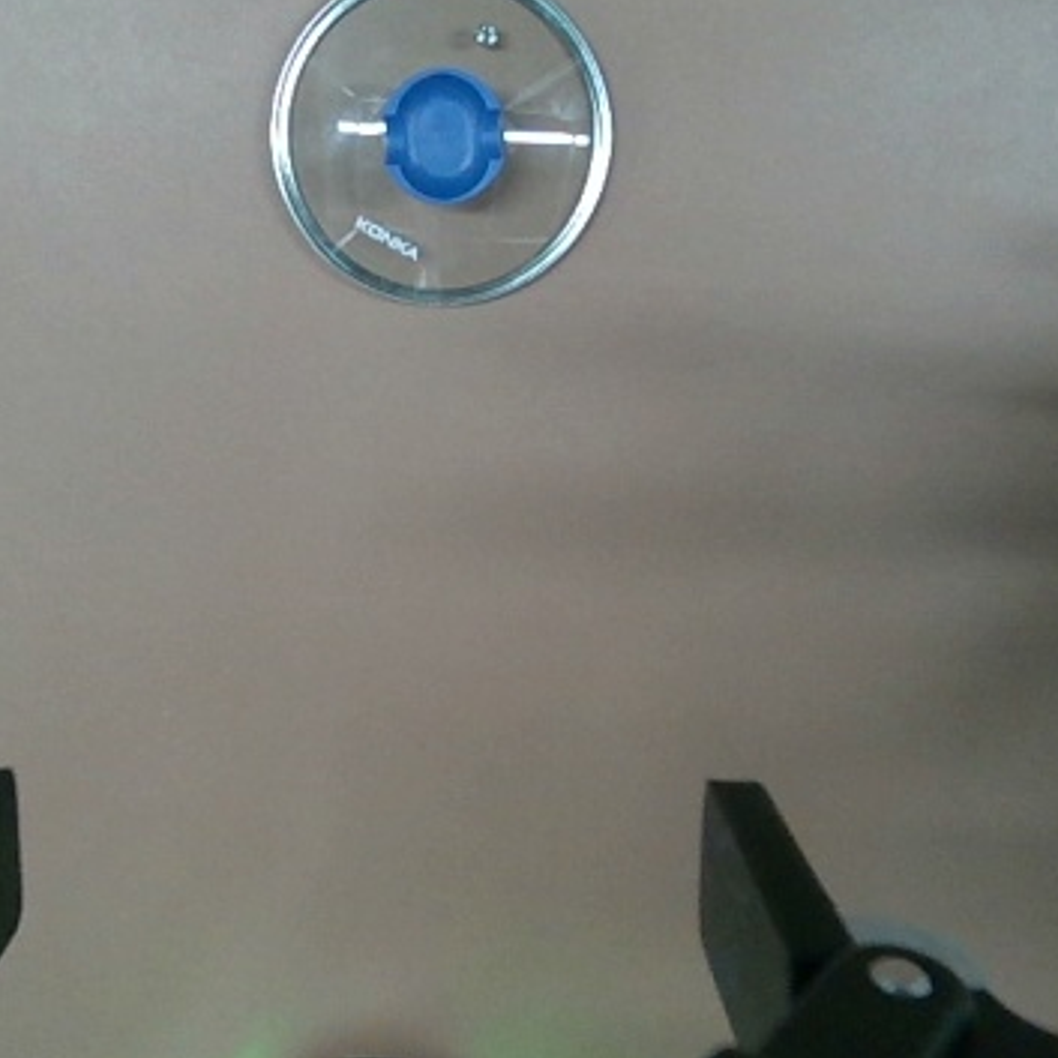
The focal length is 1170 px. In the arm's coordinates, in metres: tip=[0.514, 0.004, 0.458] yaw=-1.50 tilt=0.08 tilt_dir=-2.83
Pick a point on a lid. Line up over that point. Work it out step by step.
Lid: pixel (439, 136)
Where the gripper would land: (399, 383)
Offset right in the picture: about 0.022 m
Offset up in the picture: about 0.126 m
Picture right, in the arm's axes = (cos(yaw), sin(yaw)) = (cos(-1.50), sin(-1.50)) = (0.071, -0.997)
Picture up, in the arm's axes = (-sin(yaw), cos(yaw)) = (0.997, 0.071)
Move = offset right * picture right + offset up * picture up = 0.022 * (0.071, -0.997) + 0.126 * (0.997, 0.071) = (0.127, -0.013) m
Goal = tip + move = (0.514, 0.004) + (0.127, -0.013) = (0.641, -0.009) m
Distance to move = sqrt(0.127^2 + (-0.013)^2) = 0.128 m
Lined up to begin with (within 0.02 m)? 0.128 >= 0.02, so no
